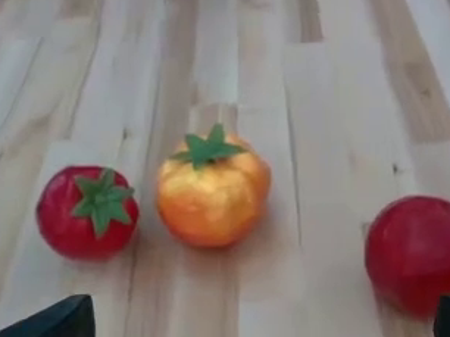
Operator: To slide the green leafy cap near <100, 206> toward the centre of the photo, which side of it should I push, right or left?
Robot: Left.
Operator: If I put my fingers on the left side of the red tomato near <424, 237>, from the camera's view, are they between the red tomato near <424, 237> and the green leafy cap near <100, 206>?
Robot: Yes.
Operator: In image terms, which way, right or left, should the gripper shift to go from the red tomato near <424, 237> over to the fruit near <213, 177>?
Robot: Left.
